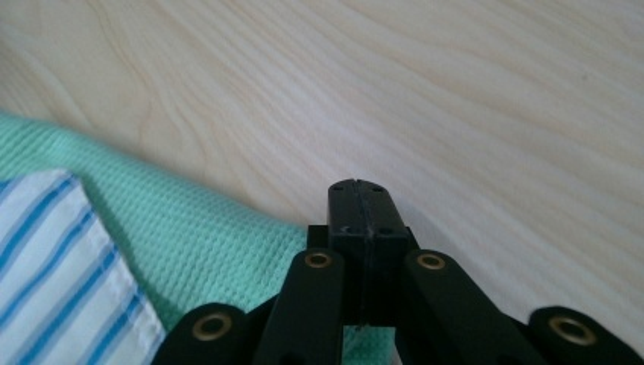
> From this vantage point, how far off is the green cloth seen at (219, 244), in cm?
9.4 cm.
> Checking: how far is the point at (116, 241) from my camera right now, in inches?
3.9 in.
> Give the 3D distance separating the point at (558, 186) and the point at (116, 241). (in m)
0.152 m.
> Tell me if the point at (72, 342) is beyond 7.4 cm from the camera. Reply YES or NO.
YES.
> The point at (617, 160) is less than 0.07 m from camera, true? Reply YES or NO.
NO.
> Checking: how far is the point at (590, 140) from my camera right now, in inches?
5.0 in.
